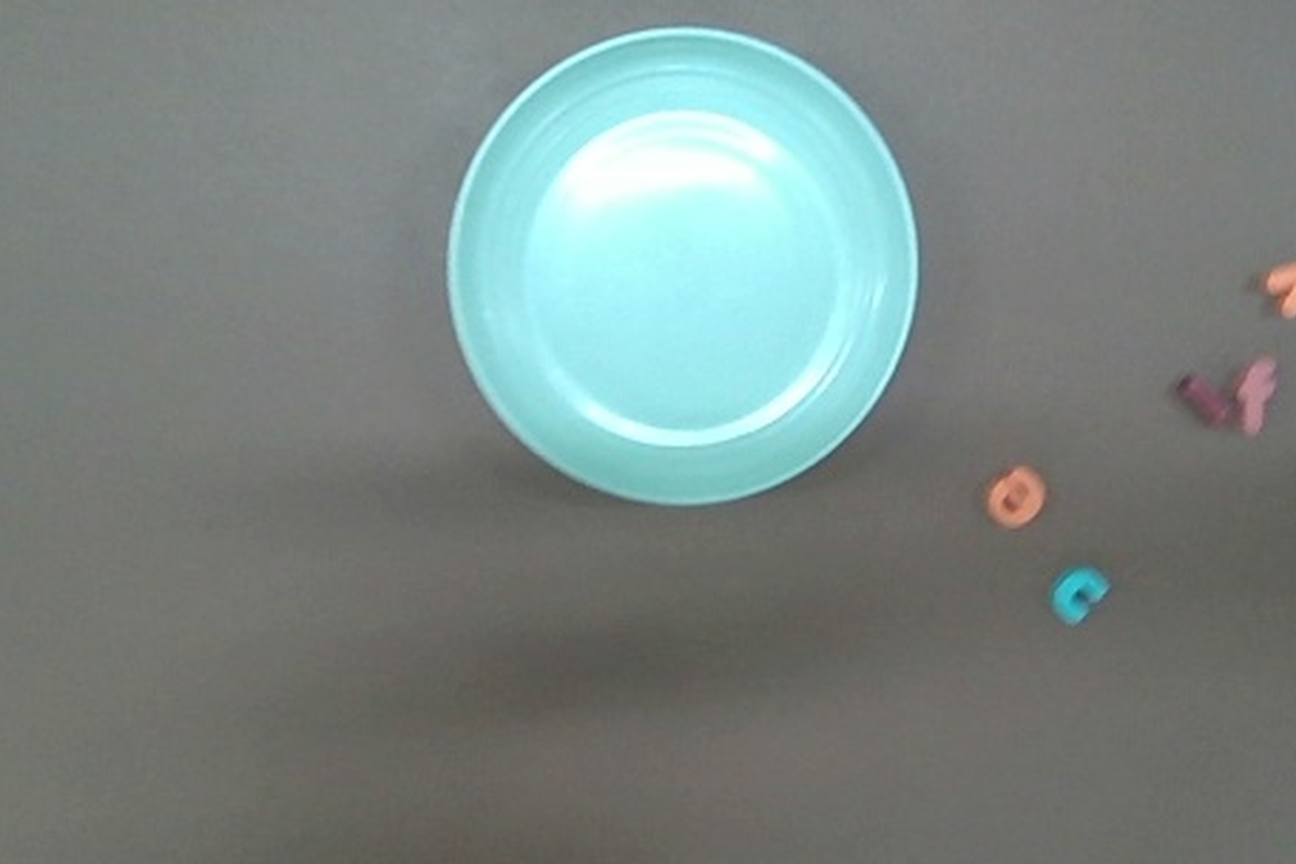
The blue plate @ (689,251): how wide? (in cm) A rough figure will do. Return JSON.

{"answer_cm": 20}

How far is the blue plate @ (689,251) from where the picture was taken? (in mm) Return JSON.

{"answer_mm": 481}

